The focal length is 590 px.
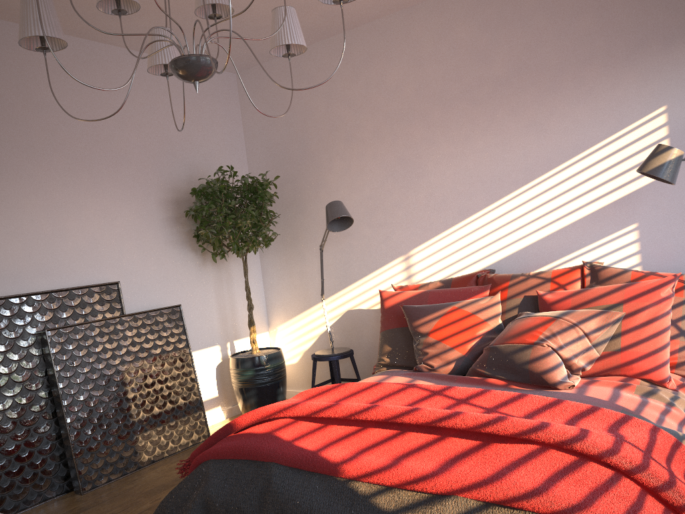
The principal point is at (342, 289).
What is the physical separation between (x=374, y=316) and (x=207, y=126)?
2093 mm

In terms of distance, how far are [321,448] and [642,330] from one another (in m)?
1.70

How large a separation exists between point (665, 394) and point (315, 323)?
2.92m

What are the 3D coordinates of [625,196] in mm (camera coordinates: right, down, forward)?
(1689, -555, 3531)

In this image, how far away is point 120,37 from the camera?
4100mm

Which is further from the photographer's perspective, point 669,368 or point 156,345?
point 156,345

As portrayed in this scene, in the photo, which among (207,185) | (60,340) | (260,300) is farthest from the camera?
(260,300)

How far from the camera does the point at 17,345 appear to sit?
3.50 m

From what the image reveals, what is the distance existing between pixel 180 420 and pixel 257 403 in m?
0.60

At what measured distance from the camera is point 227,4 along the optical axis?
94.1 inches

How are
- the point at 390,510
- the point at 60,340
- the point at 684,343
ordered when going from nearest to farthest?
1. the point at 390,510
2. the point at 684,343
3. the point at 60,340

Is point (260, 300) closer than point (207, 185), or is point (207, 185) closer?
point (207, 185)

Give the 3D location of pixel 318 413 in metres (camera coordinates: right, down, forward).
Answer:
(-0.10, 0.52, 2.48)

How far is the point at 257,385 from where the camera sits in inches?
178

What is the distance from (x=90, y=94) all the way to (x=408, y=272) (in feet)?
8.41

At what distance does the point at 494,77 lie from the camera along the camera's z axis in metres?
3.90

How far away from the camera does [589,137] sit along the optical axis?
11.8ft

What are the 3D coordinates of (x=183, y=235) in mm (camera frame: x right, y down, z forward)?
(-1247, -426, 4649)

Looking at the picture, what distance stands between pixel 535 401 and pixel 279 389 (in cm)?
263

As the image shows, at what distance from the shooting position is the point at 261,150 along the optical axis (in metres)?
5.15

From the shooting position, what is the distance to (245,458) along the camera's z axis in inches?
97.7

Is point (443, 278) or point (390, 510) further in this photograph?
point (443, 278)

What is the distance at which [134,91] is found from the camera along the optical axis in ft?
14.3
